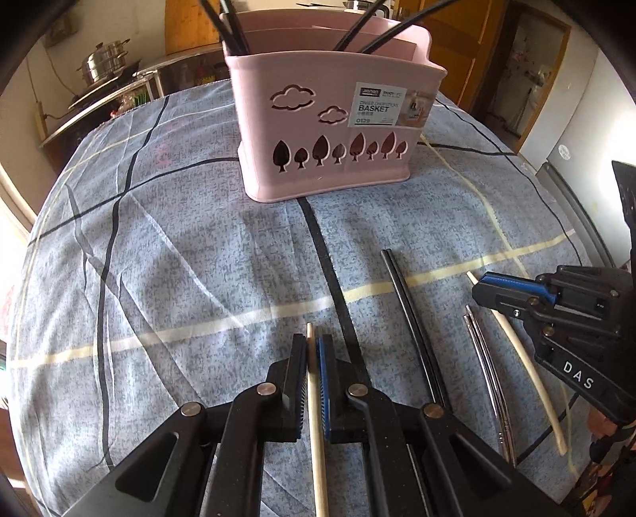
As far as I can tell, pixel (209, 146) is 20.4 centimeters from the camera.
As far as I can tell, pixel (163, 166) is 18.9 centimeters from the camera.
As far as I can tell, pixel (347, 320) is 13.4 centimeters from the camera.
